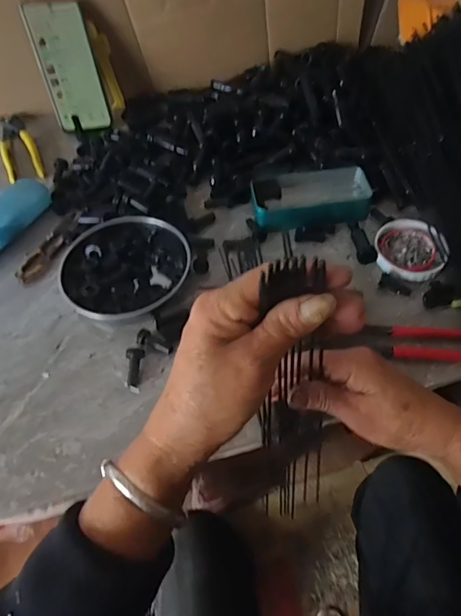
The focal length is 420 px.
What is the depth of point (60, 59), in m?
0.60
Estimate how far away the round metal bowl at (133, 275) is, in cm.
47.0
